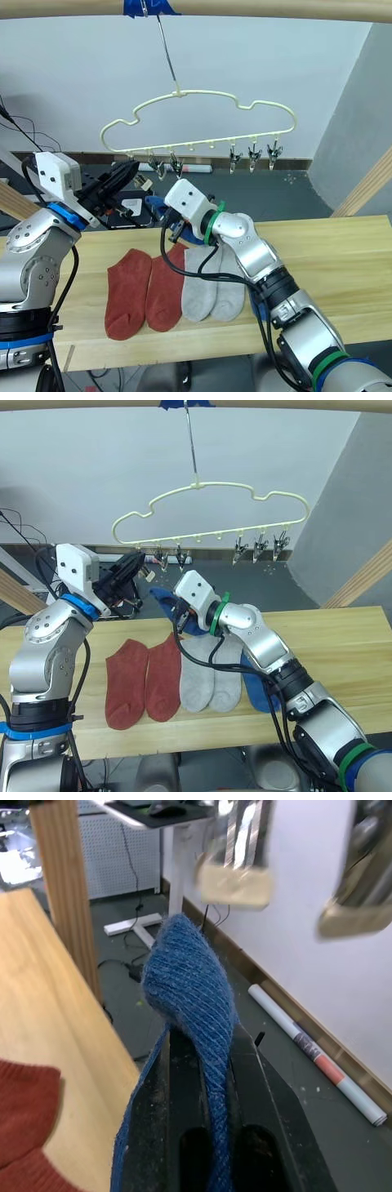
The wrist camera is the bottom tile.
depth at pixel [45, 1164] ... 19.8 cm
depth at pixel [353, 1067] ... 95.6 cm
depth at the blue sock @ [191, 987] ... 7.8 cm
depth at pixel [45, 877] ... 37.1 cm
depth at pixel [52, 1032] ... 27.8 cm
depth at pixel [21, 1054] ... 25.7 cm
